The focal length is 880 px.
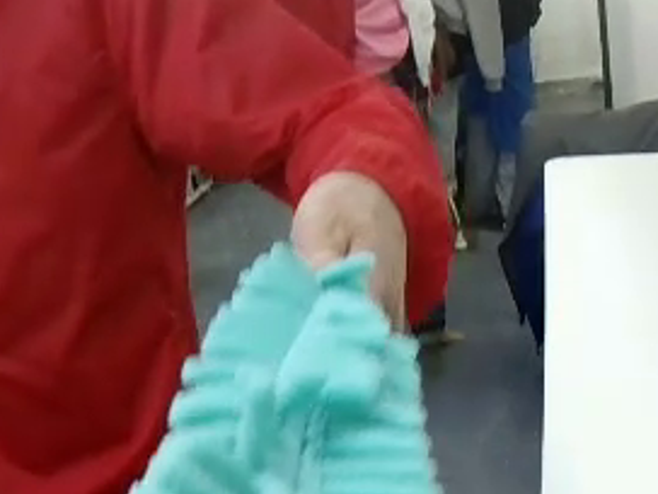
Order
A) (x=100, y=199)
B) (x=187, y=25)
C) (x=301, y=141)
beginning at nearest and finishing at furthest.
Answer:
(x=301, y=141) → (x=187, y=25) → (x=100, y=199)

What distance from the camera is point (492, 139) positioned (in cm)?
342.5

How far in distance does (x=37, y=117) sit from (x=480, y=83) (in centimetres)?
286.6

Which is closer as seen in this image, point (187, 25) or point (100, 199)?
point (187, 25)

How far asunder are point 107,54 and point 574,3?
5.301m

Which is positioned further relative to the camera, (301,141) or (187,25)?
(187,25)

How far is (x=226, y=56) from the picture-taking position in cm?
62.2

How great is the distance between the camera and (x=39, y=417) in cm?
71.0

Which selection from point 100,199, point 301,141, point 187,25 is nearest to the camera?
point 301,141

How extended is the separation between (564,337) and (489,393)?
1.497 metres

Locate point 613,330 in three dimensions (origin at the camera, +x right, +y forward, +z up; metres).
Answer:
(0.334, 0.980, -0.094)

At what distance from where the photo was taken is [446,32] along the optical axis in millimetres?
3259

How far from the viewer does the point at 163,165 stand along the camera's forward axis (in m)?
0.723

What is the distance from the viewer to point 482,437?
7.334 feet

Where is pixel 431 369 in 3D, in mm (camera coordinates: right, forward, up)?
(315, 2624, -371)

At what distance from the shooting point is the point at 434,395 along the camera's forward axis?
2.463 meters

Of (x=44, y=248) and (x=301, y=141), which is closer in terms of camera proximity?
(x=301, y=141)

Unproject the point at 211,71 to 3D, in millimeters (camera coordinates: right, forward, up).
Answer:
(-85, 621, 128)

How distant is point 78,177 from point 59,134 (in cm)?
3.8

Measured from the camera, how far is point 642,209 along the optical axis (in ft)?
4.446

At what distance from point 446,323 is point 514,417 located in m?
0.636

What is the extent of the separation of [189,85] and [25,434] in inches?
13.24

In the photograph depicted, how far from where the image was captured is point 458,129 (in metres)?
3.335
